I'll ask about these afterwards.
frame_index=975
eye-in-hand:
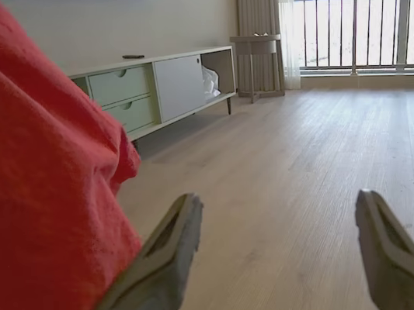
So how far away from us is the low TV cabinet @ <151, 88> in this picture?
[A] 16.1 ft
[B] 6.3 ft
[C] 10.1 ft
[B] 6.3 ft
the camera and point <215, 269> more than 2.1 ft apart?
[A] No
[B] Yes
[B] Yes
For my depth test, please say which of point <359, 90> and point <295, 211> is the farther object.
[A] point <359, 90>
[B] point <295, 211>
[A] point <359, 90>
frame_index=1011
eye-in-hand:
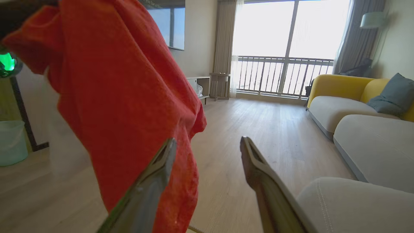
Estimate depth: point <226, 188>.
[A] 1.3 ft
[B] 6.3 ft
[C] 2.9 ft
[C] 2.9 ft
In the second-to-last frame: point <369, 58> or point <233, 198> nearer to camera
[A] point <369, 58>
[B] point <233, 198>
[B] point <233, 198>
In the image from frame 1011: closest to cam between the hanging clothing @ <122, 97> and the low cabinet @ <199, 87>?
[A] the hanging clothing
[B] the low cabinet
[A] the hanging clothing
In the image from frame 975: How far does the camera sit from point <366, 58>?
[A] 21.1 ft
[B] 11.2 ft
[B] 11.2 ft
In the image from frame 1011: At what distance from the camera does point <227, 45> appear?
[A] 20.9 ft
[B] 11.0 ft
[B] 11.0 ft
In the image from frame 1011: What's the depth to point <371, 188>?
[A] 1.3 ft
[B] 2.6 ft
[A] 1.3 ft
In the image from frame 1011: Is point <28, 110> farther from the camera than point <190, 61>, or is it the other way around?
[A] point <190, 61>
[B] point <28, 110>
[A] point <190, 61>
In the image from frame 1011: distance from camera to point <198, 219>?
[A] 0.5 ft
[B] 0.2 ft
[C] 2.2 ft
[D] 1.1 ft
[C] 2.2 ft
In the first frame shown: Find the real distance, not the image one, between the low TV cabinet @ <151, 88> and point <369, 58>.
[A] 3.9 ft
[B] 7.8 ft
[B] 7.8 ft
